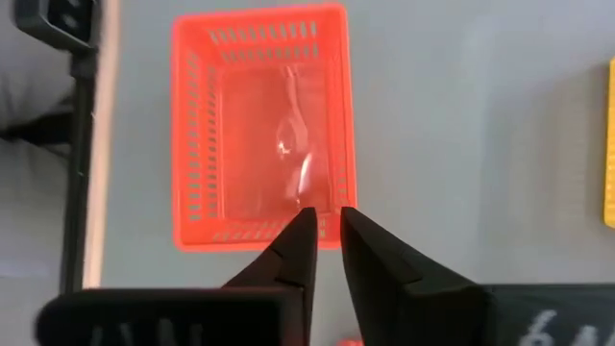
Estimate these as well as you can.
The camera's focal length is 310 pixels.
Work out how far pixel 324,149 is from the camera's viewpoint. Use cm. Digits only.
22.3
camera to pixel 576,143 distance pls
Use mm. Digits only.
230
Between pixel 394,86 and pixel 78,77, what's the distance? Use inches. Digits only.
10.3
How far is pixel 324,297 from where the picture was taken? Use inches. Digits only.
9.3
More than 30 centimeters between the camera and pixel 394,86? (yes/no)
no
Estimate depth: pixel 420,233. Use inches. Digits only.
9.2
